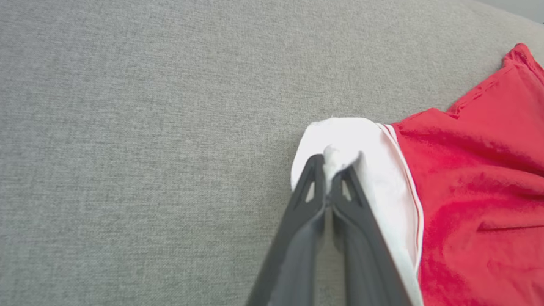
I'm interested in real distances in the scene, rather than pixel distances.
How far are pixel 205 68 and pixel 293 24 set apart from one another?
0.297ft

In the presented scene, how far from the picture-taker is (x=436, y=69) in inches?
10.59

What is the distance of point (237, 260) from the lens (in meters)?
0.163

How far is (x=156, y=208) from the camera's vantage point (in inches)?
6.51

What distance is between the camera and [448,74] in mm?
271

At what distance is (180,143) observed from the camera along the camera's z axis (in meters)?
0.182

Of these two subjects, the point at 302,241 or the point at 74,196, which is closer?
the point at 302,241

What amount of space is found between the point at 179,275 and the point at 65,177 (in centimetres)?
7.5

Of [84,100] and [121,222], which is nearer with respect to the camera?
[121,222]

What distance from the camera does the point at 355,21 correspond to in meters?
0.274

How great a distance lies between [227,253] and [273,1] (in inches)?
8.29

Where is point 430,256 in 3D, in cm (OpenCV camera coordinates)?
(10.3, 6.8, 18.4)

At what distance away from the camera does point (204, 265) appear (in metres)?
0.159

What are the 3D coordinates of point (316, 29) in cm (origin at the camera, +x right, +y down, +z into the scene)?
(3.8, -10.9, 25.4)

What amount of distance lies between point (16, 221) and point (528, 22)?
0.658m

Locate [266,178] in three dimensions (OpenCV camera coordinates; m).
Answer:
(-0.003, 0.015, 0.184)

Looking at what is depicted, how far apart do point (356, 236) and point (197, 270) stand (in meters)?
0.112

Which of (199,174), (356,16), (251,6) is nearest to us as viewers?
(199,174)

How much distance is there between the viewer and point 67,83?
184mm

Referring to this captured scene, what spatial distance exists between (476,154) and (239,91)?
0.645ft

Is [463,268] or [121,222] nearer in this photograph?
[121,222]

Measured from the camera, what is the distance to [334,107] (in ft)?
0.714

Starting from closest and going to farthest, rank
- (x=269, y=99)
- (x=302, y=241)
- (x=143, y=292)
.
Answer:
(x=302, y=241)
(x=143, y=292)
(x=269, y=99)
